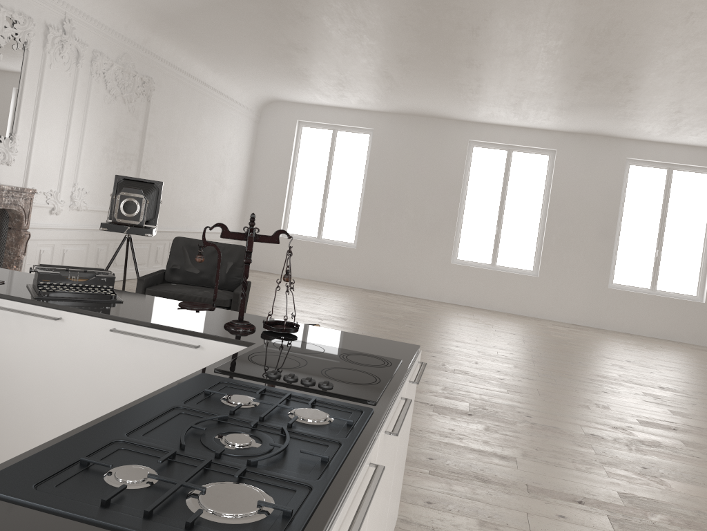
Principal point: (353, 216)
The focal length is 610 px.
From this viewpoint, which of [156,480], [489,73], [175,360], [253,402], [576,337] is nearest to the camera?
[156,480]

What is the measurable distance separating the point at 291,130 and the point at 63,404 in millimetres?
11467

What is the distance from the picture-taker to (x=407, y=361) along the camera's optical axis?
2.38 metres

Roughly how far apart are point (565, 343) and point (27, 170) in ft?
25.7

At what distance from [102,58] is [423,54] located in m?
4.29

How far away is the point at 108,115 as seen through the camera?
27.5ft

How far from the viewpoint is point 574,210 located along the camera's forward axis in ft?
40.5

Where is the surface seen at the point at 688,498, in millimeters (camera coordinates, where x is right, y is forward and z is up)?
(2074, 3776, -1744)

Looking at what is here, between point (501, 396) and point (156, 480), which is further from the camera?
point (501, 396)

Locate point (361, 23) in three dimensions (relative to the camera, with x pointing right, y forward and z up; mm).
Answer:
(98, 7525, 2373)

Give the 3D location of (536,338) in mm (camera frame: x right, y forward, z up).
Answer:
(2860, 9557, -1905)

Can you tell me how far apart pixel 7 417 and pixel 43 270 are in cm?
62

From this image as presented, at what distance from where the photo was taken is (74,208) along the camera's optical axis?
7.91m

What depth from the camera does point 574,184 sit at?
487 inches

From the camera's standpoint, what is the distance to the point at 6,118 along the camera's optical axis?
664 centimetres

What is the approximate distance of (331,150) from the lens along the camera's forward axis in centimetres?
1355

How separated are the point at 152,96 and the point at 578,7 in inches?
245

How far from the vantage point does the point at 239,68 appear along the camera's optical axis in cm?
1100

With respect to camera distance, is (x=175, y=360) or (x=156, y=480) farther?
(x=175, y=360)

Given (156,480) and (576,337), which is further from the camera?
(576,337)

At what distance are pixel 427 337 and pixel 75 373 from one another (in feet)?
20.4

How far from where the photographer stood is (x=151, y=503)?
101cm

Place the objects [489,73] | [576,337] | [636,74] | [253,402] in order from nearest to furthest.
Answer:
[253,402] → [636,74] → [489,73] → [576,337]
